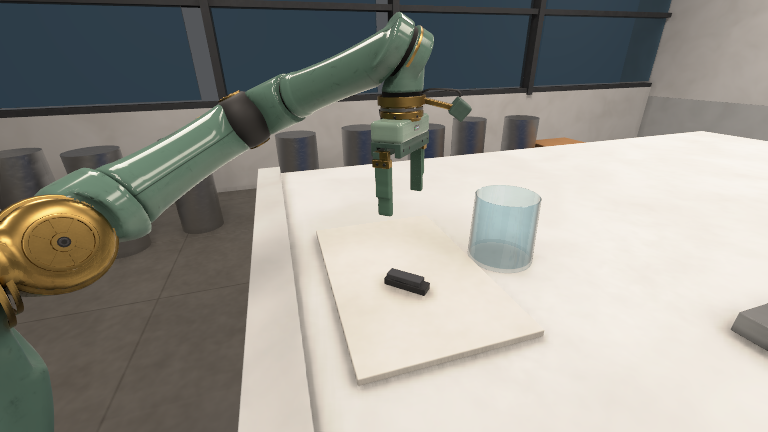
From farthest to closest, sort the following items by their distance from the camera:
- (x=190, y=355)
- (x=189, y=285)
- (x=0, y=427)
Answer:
(x=189, y=285)
(x=190, y=355)
(x=0, y=427)

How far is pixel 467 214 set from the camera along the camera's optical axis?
0.94m

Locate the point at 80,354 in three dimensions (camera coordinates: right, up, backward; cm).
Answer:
(-146.4, -66.8, -164.9)

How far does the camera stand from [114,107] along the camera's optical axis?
3136 millimetres

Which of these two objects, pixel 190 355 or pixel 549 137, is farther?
pixel 549 137

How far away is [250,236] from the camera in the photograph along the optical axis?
2.75 metres

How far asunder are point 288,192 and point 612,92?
5309 mm

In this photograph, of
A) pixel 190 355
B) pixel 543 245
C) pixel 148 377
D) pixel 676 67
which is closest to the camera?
pixel 543 245

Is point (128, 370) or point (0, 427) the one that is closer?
point (0, 427)

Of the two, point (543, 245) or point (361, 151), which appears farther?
point (361, 151)

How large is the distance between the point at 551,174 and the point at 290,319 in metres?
1.09

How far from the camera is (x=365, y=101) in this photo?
379.4 centimetres

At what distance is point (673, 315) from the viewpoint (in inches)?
21.97

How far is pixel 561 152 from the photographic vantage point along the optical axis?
1.54 metres

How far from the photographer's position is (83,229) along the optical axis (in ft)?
1.19

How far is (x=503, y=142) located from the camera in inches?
133.50

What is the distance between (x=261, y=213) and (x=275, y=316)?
0.44 meters

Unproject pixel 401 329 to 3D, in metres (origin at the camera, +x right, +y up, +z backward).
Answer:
(0.027, -0.173, -0.520)

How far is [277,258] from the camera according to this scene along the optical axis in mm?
702

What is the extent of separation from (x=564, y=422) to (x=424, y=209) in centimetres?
63.7

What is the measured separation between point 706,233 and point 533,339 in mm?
637

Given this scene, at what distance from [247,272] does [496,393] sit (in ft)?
6.97

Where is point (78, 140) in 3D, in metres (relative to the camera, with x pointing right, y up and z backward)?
(-2.817, 0.696, -3.151)
